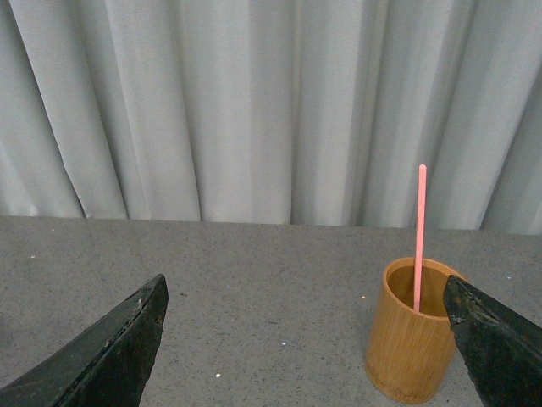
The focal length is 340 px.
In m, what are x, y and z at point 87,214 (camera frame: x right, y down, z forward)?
(-0.351, 0.014, 0.641)

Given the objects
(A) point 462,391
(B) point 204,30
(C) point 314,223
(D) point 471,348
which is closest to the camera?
(D) point 471,348

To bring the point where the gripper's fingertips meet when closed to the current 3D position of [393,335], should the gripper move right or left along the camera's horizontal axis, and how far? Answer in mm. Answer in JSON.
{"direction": "right", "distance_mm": 106}

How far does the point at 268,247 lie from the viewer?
569 mm

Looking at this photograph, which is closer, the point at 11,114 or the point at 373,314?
the point at 373,314

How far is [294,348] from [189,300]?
160 mm

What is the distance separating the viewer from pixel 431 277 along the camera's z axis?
1.130 feet

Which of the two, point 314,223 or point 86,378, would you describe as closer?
point 86,378

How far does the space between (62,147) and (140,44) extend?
223mm

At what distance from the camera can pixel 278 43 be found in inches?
18.98

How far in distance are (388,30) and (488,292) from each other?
1.347 feet

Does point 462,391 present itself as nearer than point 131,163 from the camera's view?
Yes

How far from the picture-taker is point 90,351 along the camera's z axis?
2.68 inches

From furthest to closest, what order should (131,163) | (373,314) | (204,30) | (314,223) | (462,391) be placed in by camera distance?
(314,223) → (131,163) → (204,30) → (373,314) → (462,391)

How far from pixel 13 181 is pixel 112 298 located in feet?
1.14

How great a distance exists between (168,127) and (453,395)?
1.703 feet

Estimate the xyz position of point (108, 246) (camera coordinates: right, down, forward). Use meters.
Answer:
(-0.276, 0.066, 0.570)

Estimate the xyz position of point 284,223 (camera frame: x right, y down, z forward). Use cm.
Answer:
(2.6, 3.0, 64.0)

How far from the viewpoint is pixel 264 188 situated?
59.7 cm

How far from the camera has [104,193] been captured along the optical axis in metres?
0.61

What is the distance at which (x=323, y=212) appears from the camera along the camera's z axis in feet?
2.07

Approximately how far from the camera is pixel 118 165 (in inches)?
23.98

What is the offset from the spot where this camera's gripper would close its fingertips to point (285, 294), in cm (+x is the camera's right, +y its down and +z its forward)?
(1.3, 10.0, 37.5)

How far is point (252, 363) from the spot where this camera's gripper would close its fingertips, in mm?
325

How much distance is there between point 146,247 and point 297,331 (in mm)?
298

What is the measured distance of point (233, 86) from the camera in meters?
0.51

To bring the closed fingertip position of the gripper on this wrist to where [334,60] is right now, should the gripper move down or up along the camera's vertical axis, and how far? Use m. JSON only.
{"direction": "up", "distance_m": 0.238}
